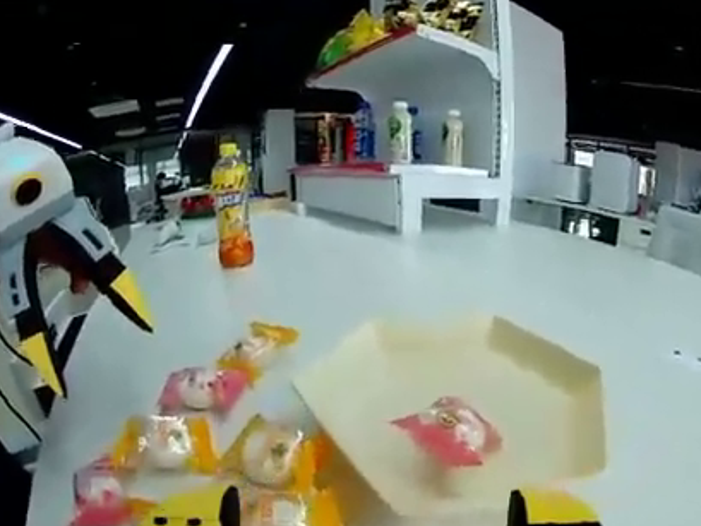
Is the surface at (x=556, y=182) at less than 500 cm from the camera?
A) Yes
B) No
A
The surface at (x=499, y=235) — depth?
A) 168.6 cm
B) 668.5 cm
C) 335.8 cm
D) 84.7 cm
D
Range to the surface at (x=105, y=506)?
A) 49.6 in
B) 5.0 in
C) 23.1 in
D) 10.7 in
B
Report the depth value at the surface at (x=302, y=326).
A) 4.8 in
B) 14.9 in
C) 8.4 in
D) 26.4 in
B
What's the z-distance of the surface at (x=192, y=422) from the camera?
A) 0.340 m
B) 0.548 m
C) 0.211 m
C
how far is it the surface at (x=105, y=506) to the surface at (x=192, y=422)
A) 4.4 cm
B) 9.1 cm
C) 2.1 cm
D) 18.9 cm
B
